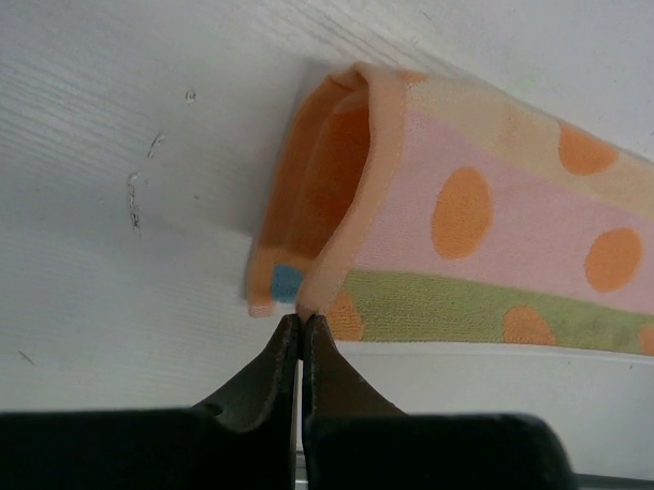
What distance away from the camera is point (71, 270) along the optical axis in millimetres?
172

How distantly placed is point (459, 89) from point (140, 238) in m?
0.152

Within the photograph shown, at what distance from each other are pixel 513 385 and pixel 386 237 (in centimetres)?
18.4

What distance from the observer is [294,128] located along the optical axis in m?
0.172

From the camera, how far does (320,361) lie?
9.8 centimetres

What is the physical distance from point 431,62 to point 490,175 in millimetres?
65

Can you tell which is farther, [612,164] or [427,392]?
[427,392]

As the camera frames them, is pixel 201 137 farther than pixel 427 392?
No

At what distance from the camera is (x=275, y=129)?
6.75 inches

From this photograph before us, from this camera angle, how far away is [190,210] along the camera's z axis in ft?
0.576

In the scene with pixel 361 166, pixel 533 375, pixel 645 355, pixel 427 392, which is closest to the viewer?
pixel 361 166

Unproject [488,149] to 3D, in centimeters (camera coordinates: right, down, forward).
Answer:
(7.8, -4.6, 20.3)

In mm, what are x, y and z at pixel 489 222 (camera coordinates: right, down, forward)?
(86, -12, 221)

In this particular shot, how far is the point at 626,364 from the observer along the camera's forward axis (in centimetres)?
34.5

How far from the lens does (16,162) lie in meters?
0.149

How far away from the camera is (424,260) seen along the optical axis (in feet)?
0.719

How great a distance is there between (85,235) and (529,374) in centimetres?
30.3

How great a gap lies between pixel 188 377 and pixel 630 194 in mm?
274

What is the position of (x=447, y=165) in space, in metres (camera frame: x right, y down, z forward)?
(0.058, -0.038, 0.201)

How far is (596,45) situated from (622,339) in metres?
0.220

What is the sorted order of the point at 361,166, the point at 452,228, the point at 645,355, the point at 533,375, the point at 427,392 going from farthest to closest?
the point at 645,355 > the point at 533,375 > the point at 427,392 > the point at 452,228 > the point at 361,166

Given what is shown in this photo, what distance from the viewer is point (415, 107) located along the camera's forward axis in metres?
0.183

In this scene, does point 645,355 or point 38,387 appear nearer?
point 38,387
